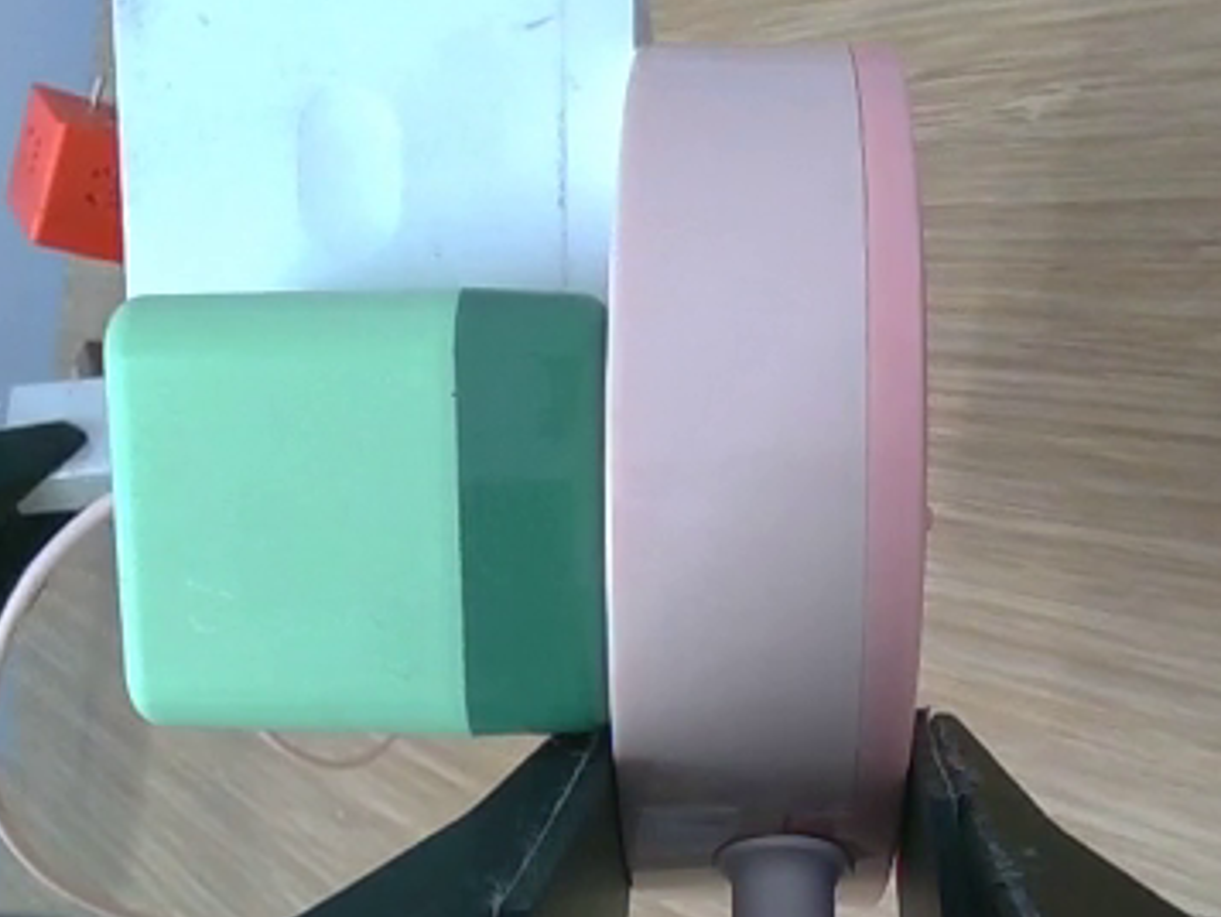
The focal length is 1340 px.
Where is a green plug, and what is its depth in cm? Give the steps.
Location: (343, 504)
Edge pixels: (117, 513), (600, 513)
Size in the image = 600 - 117 = 483 px
Physical size ≈ 4.3 cm
Distance = focal length × physical size / size in the image = 1340 × 4.3 / 483 = 11.9 cm
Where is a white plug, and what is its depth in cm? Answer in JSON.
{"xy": [377, 94], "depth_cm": 14.2}
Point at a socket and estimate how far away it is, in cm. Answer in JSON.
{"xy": [754, 419], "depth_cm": 11.6}
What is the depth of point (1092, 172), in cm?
27.0
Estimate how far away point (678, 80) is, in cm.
12.9
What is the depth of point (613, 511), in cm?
11.6
